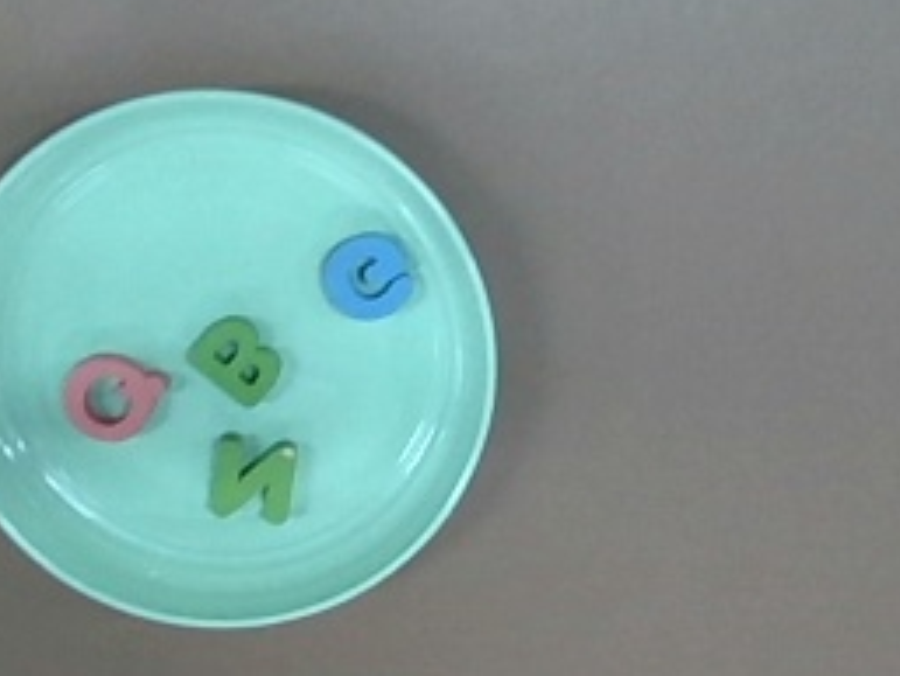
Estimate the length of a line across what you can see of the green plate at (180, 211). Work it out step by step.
Actual size ≈ 19.6 cm
Opposite edges: (215, 92), (215, 625)
Size in the image = 625 - 92 = 533 px
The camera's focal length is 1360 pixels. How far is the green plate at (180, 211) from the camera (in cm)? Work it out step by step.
Distance = focal length · actual size / size in the image = 1360 · 19.6 / 533 = 50.0 cm
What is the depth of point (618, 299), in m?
0.51
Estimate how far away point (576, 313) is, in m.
0.51
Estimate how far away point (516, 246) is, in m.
0.51
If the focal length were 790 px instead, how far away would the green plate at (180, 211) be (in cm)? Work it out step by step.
Distance = focal length · actual size / size in the image = 790 · 19.6 / 533 = 29.1 cm
